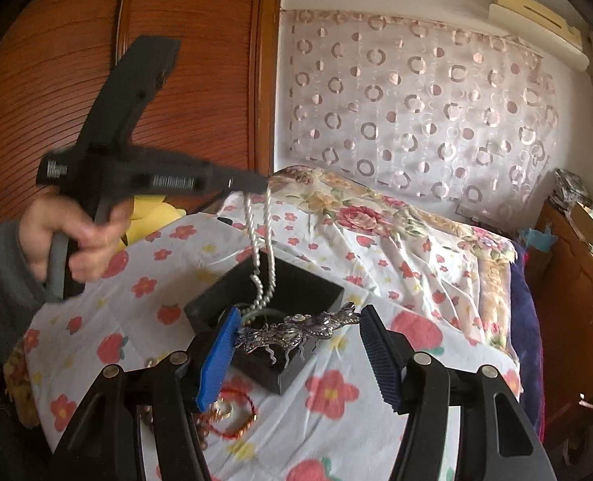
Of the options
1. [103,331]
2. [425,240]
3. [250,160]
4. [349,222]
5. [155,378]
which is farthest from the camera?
[250,160]

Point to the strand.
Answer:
(271, 260)

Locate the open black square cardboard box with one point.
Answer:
(297,291)

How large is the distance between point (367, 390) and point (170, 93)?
1050 mm

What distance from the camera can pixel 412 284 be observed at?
0.689m

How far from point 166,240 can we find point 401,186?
185.2 centimetres

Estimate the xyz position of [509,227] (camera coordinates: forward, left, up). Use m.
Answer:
(1.377, -1.683, 0.124)

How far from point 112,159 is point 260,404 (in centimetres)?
23.7

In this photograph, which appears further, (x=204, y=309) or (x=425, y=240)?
(x=425, y=240)

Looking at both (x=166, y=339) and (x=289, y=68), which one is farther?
(x=289, y=68)

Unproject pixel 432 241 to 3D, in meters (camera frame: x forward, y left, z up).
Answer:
(0.840, -0.524, -0.001)

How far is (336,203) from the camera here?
3.751ft

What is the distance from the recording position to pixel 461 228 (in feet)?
3.313

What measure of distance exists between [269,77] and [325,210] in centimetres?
154.0

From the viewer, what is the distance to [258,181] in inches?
7.82

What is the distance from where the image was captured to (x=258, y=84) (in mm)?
1080

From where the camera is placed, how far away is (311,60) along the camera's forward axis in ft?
5.401

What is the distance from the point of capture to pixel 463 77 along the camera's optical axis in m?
1.128

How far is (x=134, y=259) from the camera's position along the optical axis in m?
0.369
